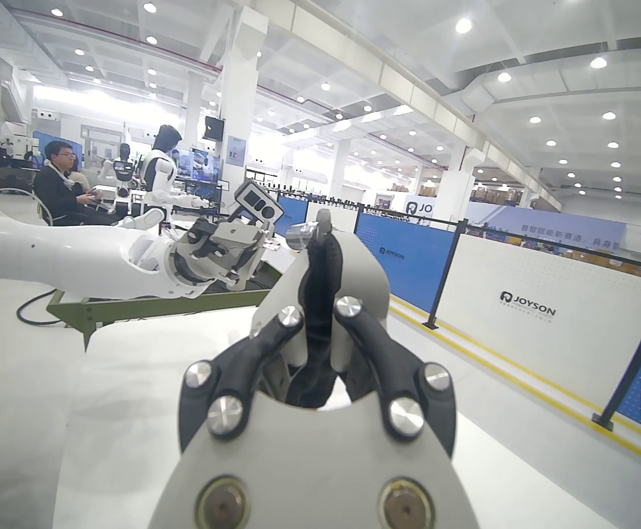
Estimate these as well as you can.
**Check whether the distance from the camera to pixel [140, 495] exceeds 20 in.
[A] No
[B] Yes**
A

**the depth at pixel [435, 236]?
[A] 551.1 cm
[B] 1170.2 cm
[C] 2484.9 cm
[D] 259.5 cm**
D

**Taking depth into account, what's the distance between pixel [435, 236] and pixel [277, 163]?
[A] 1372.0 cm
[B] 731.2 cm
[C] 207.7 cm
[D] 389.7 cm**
B

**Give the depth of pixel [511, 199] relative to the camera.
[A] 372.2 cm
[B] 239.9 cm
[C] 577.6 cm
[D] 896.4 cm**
D

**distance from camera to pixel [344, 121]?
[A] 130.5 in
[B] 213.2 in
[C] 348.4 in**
C

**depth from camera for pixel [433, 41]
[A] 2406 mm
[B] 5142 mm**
B

